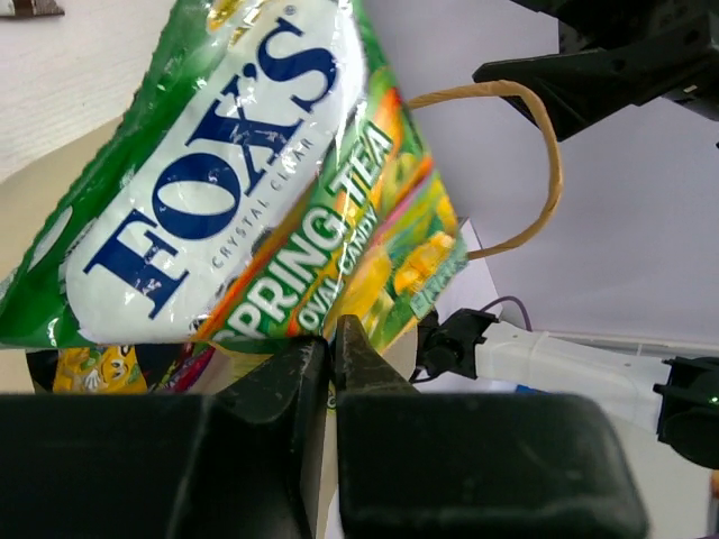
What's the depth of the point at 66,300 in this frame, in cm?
11.2
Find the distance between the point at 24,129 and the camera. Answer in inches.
13.4
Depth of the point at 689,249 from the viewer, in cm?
63.9
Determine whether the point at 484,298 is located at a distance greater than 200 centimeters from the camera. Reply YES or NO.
NO
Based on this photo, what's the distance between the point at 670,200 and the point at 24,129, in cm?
74.8
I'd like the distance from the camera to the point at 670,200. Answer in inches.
23.9
